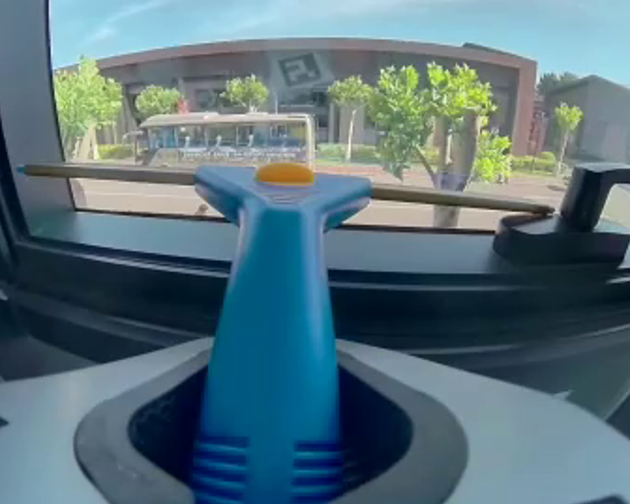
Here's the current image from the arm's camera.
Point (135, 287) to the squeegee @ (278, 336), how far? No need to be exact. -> ~0.14 m
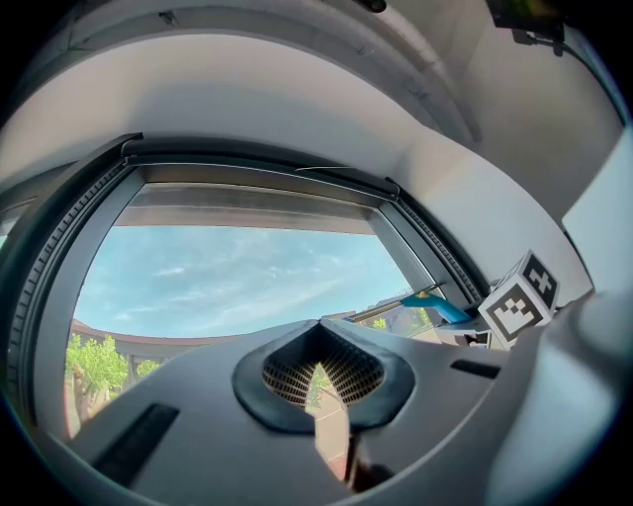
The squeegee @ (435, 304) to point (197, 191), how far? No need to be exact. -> ~0.58 m
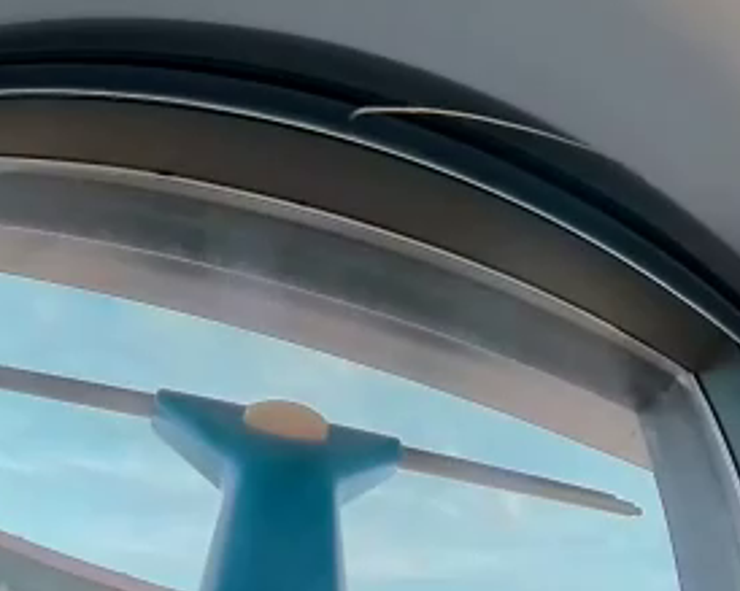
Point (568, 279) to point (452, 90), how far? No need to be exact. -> ~0.16 m
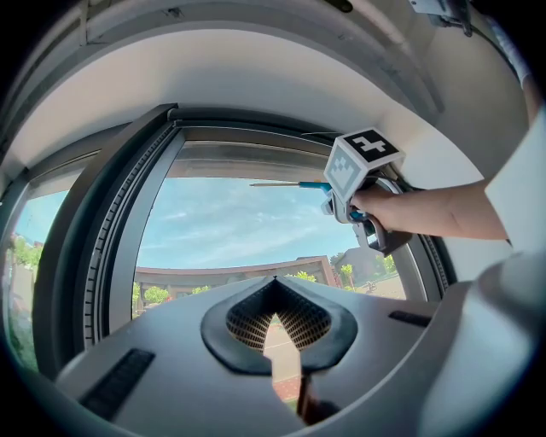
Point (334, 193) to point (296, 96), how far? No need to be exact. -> ~0.43 m
